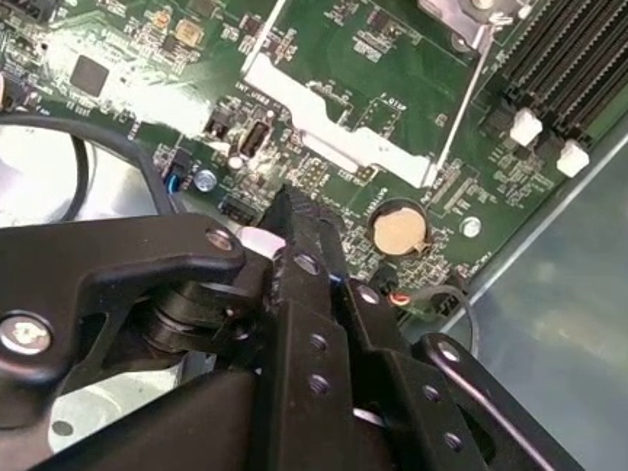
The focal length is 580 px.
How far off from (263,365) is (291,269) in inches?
1.35

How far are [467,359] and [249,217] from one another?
0.376 feet

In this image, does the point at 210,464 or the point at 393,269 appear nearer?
the point at 210,464

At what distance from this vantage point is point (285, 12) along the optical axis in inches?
7.29

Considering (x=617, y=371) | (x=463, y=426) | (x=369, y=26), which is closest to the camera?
(x=463, y=426)

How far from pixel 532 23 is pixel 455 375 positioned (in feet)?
0.416

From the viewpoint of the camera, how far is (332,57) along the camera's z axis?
193 mm

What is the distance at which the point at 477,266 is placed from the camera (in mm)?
234

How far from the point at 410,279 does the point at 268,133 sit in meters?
0.087

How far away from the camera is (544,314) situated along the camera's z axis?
0.642 ft

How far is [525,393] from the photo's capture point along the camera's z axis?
0.186 metres

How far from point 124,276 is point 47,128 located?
127 millimetres

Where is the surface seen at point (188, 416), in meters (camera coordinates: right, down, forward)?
(-0.016, 0.023, 0.071)

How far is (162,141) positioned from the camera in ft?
0.666

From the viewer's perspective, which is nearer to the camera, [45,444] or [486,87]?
[45,444]

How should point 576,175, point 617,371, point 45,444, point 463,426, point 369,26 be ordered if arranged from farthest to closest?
point 576,175
point 369,26
point 617,371
point 463,426
point 45,444

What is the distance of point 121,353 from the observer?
3.91 inches

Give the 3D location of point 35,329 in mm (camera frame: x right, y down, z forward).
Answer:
(-34, 11, 67)

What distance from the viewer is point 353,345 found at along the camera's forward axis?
11.3 centimetres

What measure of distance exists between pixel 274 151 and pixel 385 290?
0.066 metres

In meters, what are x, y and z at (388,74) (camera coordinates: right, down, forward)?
(0.024, -0.053, 0.196)

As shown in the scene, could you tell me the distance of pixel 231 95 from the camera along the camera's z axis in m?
0.197

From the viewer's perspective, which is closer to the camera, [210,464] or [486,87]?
[210,464]
